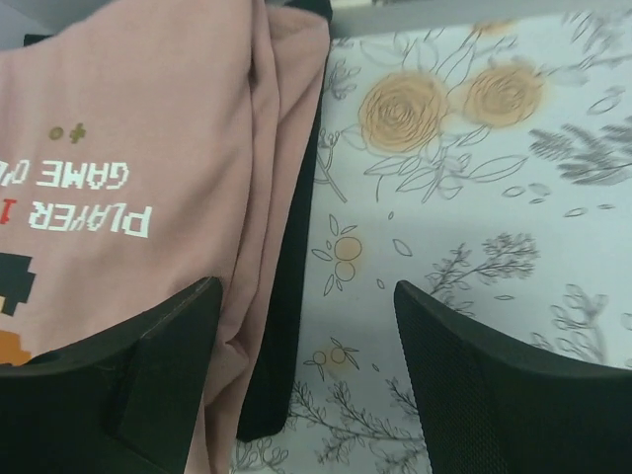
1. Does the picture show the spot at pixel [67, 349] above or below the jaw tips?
below
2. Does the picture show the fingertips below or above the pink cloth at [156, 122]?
below
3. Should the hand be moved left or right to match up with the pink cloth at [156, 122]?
left
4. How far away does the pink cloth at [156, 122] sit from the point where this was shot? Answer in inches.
7 inches
